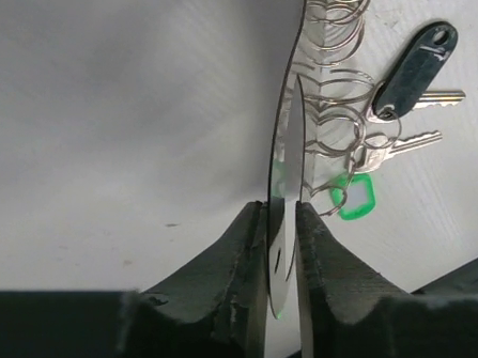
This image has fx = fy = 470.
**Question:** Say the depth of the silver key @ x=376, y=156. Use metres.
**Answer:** ~0.243 m

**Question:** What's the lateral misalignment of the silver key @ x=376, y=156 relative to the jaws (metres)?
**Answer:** Right: 0.048 m

